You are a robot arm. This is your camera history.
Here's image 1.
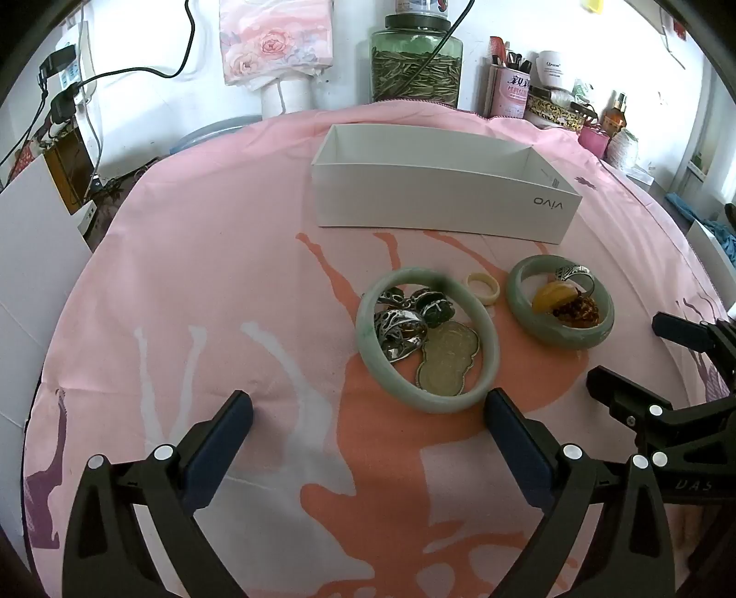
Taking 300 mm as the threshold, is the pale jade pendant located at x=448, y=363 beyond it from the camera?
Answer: no
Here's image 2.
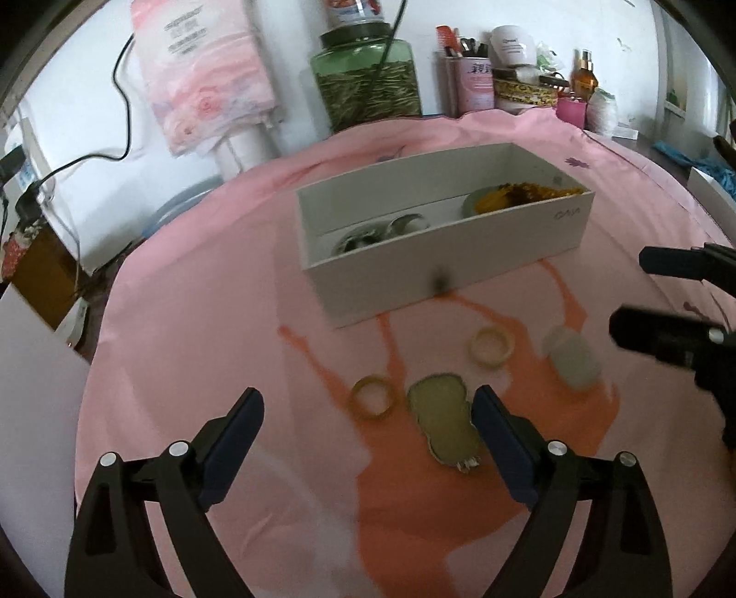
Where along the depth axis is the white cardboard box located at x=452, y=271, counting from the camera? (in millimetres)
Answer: 146
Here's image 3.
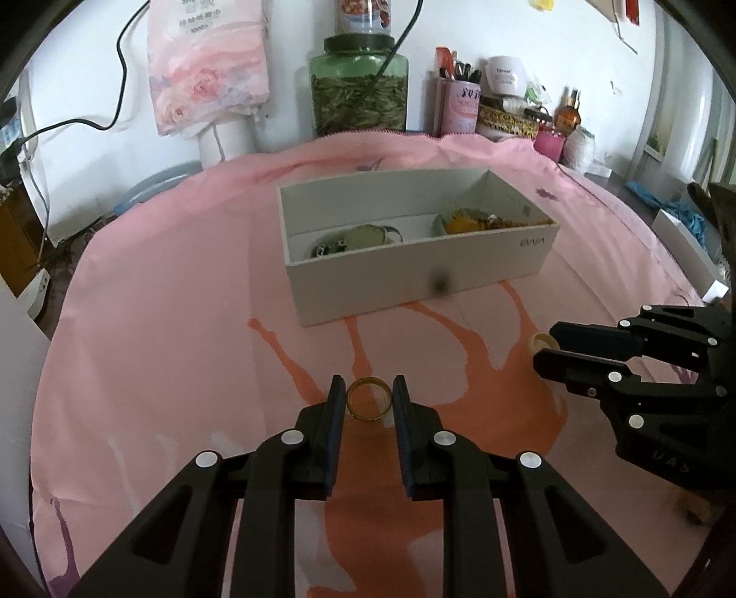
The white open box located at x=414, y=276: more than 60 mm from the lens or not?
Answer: yes
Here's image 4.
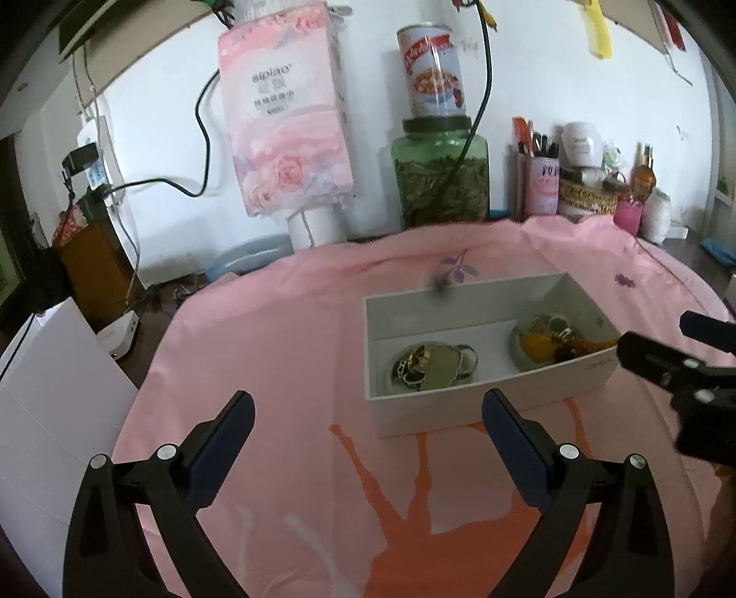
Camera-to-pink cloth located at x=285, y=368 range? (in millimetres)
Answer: 232
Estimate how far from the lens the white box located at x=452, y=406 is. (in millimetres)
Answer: 152
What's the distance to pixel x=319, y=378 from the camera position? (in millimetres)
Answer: 219
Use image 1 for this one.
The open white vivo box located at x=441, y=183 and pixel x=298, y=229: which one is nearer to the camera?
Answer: open white vivo box located at x=441, y=183
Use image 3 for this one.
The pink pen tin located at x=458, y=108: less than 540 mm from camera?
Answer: yes
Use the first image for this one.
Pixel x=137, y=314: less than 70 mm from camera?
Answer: no
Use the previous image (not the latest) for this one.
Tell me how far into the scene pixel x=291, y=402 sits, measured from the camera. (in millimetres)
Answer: 131
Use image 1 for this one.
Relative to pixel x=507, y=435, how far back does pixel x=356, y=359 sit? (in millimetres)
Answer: 41
